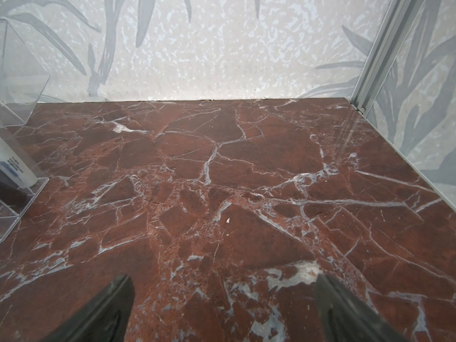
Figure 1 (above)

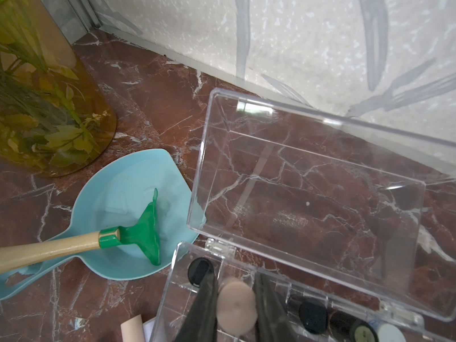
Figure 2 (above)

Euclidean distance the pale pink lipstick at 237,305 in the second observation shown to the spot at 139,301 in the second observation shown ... 18.3 cm
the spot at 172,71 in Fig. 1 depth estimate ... 41.6 cm
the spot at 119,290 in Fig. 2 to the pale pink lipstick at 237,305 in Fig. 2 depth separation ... 13.8 cm
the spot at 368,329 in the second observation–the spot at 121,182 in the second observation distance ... 29.0 cm
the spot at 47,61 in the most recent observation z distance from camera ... 20.9 cm
